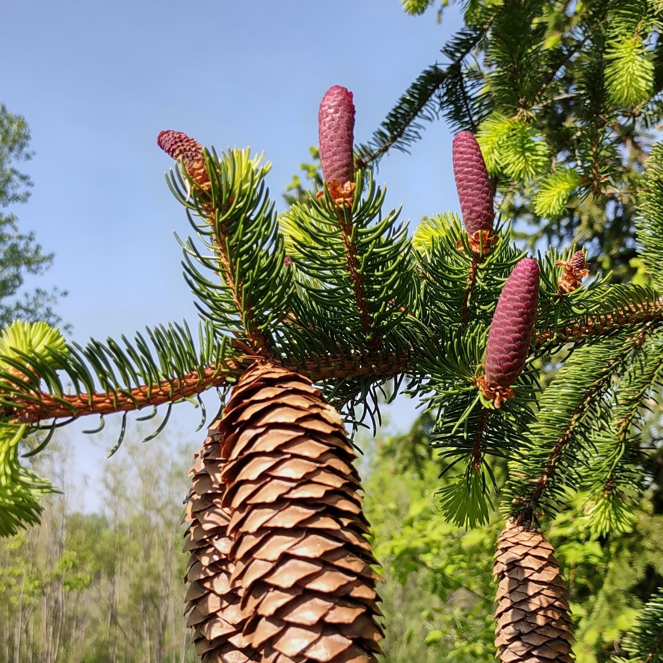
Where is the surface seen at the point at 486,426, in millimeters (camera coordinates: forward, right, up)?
(419, 90, -55)

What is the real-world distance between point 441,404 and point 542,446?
189mm

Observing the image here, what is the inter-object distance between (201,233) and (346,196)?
0.07 meters

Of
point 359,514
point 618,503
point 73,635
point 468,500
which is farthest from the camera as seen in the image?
point 73,635

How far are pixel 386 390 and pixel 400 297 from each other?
0.26 ft

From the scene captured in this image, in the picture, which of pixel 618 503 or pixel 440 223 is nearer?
pixel 440 223

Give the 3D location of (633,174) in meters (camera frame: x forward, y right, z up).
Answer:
(1.26, 0.52, 0.27)

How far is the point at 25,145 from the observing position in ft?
18.7

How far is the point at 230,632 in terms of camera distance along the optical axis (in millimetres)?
288

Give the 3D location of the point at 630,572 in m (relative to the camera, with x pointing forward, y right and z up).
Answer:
(1.42, 0.59, -0.48)

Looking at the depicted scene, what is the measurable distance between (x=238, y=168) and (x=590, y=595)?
6.06ft

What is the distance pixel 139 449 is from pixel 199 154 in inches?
180

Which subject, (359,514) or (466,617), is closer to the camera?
(359,514)

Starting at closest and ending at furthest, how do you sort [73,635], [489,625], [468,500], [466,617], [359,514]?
[359,514] → [468,500] → [489,625] → [466,617] → [73,635]

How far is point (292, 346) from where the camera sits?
1.16 ft

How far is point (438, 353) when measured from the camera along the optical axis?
390 mm

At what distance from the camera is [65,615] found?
4342mm

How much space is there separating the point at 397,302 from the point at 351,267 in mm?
44

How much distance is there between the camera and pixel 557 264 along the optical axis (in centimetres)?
46

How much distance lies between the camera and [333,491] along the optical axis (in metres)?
0.27

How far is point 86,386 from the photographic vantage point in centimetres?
30

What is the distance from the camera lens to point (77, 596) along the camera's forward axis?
4.42m

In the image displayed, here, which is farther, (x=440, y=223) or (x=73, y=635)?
(x=73, y=635)
